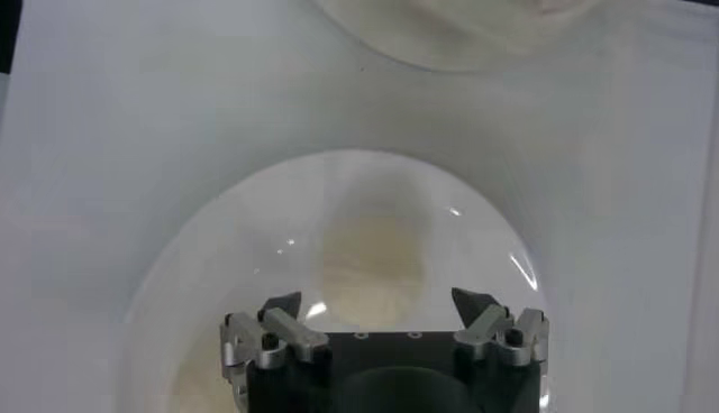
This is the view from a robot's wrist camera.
which farther the spot at (538, 18) or the spot at (378, 153):
The spot at (538, 18).
depth reading for the spot at (61, 332):
23.0 centimetres.
the spot at (684, 342) depth value:
36.4 centimetres.
the spot at (138, 368) depth estimate:
23.0 centimetres.
the spot at (119, 24) distance to camera:
24.1 centimetres.
the spot at (56, 301) depth:
22.9 centimetres.
direct distance the spot at (56, 301)–the spot at (61, 332):
2.0 centimetres.
